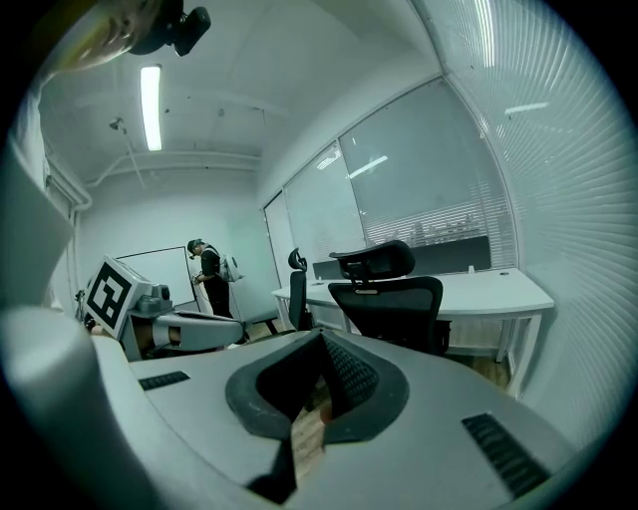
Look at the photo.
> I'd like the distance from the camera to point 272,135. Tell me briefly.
Roughly 2.40 m from the viewpoint.
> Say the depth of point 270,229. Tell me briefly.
3.05 m.
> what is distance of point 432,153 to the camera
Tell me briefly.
Somewhere near 0.89 m.
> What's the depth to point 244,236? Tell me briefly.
Approximately 2.93 m.
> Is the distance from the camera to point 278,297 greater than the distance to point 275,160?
No.
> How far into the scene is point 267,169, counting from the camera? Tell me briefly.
The depth is 2.70 m.
